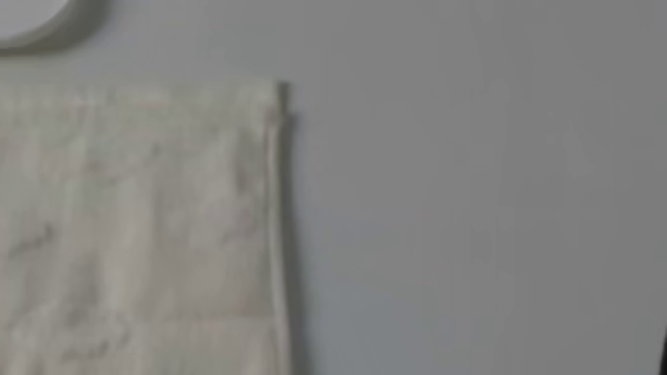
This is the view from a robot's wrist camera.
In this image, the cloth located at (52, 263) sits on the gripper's left.
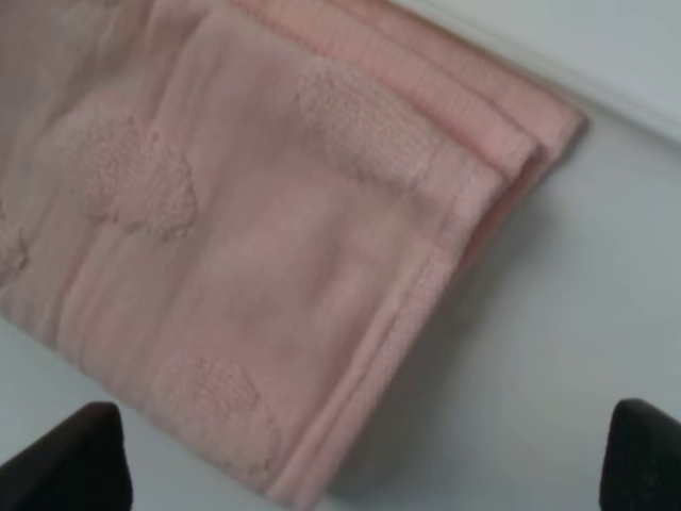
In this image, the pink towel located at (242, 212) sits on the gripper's left.
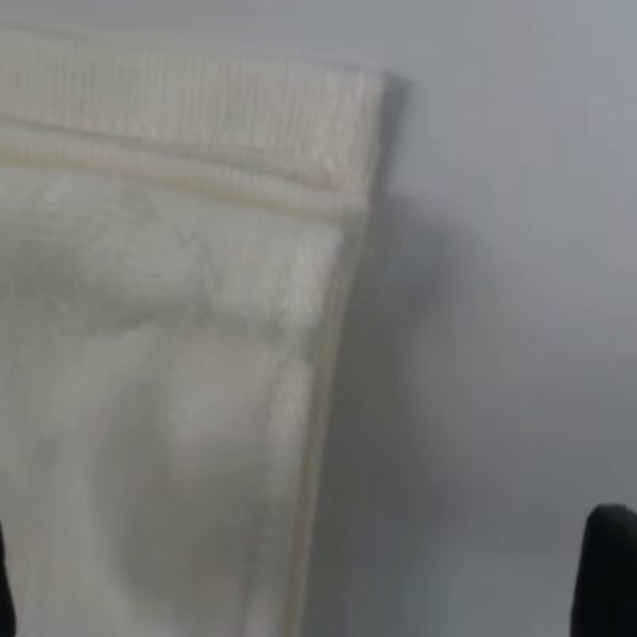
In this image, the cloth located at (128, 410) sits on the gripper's left.
